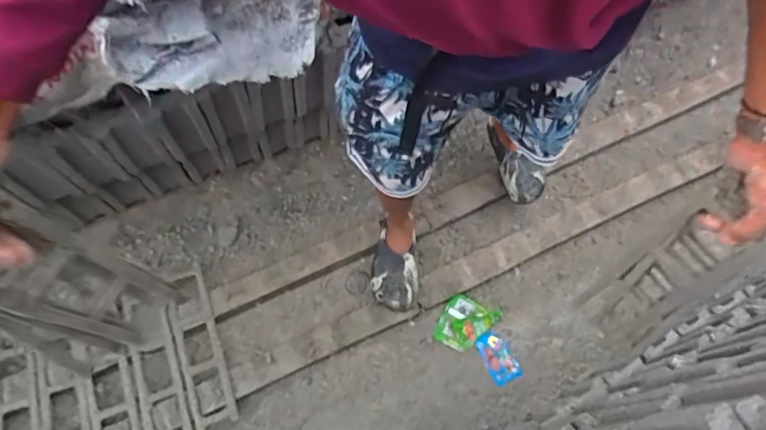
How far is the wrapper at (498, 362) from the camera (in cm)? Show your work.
Edges: (484, 333), (511, 381)
Actual size ≈ 13.5 cm
Size in pixels = √((511 − 484)² + (381 − 333)²) = 55 px
Focal length ≈ 500 px
Depth = focal length × actual size / size in pixels = 500 × 13.5 / 55 = 122.7 cm
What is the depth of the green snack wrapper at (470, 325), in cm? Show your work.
Edges: (445, 305), (491, 328)
Actual size ≈ 12.7 cm
Size in pixels = √((491 − 445)² + (328 − 305)²) = 51 px
Depth = focal length × actual size / size in pixels = 500 × 12.7 / 51 = 124.5 cm
